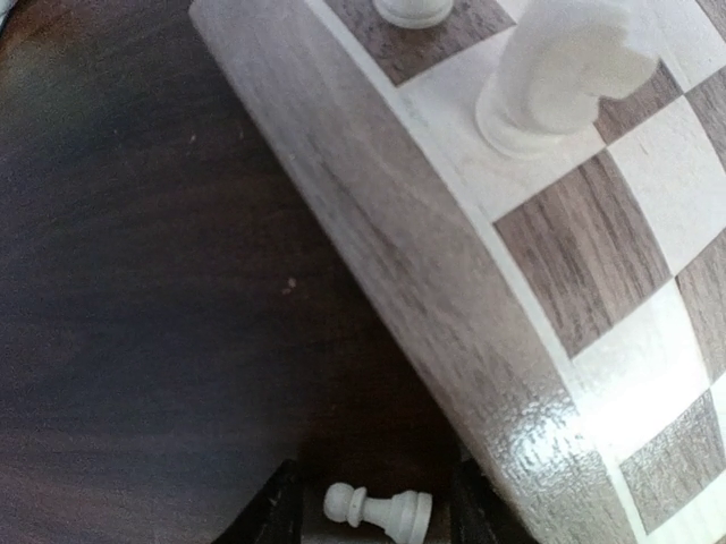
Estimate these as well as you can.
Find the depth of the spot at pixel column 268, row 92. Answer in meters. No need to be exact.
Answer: The camera sees the spot at pixel column 268, row 92 at a depth of 0.07 m.
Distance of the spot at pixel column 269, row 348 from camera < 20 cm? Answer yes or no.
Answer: Yes.
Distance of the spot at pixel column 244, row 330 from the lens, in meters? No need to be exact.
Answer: In camera coordinates, the spot at pixel column 244, row 330 has a depth of 0.09 m.
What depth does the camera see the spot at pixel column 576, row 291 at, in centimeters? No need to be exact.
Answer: The estimated depth of the spot at pixel column 576, row 291 from the camera is 7 cm.
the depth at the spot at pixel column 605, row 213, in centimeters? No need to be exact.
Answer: The spot at pixel column 605, row 213 lies at roughly 6 cm from the camera.
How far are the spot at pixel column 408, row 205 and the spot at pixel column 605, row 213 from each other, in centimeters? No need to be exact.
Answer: In the real scene, the spot at pixel column 408, row 205 and the spot at pixel column 605, row 213 are separated by 4 cm, point to point.
